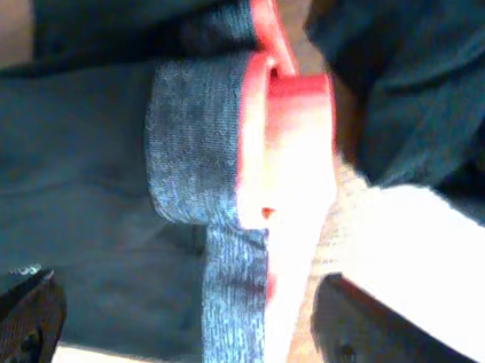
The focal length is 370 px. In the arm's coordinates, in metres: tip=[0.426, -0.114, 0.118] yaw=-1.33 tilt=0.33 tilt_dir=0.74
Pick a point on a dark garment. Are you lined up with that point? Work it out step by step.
Dark garment: pixel (437, 36)
Where the gripper would land: (212, 219)
Offset right in the image ≈ 0.087 m
Offset up in the image ≈ 0.074 m
Image right, in the arm's axes = (cos(yaw), sin(yaw)) = (cos(-1.33), sin(-1.33)) = (0.238, -0.971)
Image up, in the arm's axes = (-sin(yaw), cos(yaw)) = (0.971, 0.238)
Move = offset right * image right + offset up * image up = 0.087 * (0.238, -0.971) + 0.074 * (0.971, 0.238) = (0.093, -0.067) m
Target = tip + move = (0.426, -0.114) + (0.093, -0.067) = (0.519, -0.181) m
Length of the move = sqrt(0.093^2 + (-0.067)^2) = 0.115 m
Lined up (within 0.02 m)? 0.115 >= 0.02, so no
